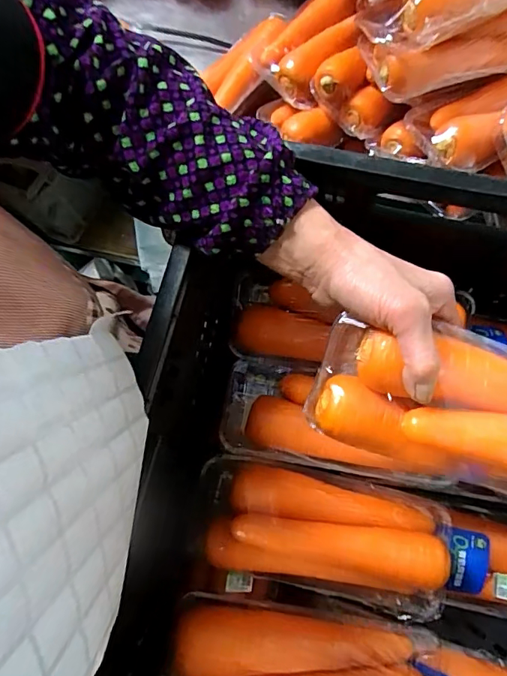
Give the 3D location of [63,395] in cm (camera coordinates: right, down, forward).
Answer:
(-8.7, 2.7, 22.8)

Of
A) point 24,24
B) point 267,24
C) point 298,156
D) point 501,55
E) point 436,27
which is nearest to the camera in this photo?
point 24,24

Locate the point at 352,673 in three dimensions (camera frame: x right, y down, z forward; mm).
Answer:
(85, 279, 379)

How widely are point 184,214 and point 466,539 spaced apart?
0.383 meters

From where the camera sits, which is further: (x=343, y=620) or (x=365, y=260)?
(x=343, y=620)

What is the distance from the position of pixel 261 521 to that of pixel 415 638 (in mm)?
172

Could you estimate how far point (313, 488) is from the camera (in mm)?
418

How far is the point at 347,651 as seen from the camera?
388mm

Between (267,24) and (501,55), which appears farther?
(267,24)

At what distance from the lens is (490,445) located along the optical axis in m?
0.266

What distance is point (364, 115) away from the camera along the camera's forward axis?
0.505 meters

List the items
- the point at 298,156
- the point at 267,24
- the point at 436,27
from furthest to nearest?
the point at 267,24 > the point at 436,27 > the point at 298,156

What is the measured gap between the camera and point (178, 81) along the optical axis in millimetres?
297

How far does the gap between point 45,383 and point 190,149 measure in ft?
0.543

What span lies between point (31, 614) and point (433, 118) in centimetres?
50.2

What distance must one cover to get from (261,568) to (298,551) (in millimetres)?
43

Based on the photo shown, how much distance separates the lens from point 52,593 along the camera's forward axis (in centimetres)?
19.0

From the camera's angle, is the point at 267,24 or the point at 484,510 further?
the point at 267,24

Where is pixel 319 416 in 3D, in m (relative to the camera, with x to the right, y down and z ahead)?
(0.046, 0.053, 0.307)

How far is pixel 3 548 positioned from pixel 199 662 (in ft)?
0.935

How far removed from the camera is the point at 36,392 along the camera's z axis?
0.208 metres

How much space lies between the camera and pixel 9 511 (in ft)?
0.581

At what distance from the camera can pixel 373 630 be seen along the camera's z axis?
1.311 ft
